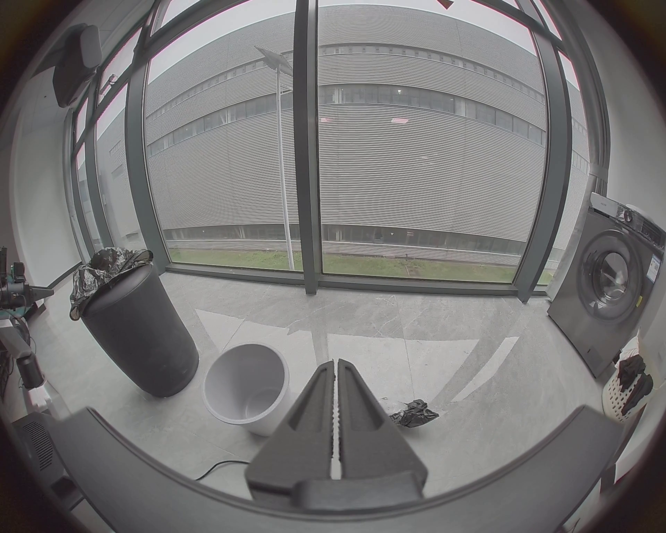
1. Which of these is closer to the viewer: the spot at pixel (x=248, y=301) or the spot at pixel (x=191, y=265)?
Should be the spot at pixel (x=248, y=301).
2. Which of these is closer to the viewer: the spot at pixel (x=199, y=141) or the spot at pixel (x=291, y=341)?
Should be the spot at pixel (x=291, y=341).
3. Give the depth of the spot at pixel (x=469, y=183) relative to the camera.
Maybe 70.6 centimeters.
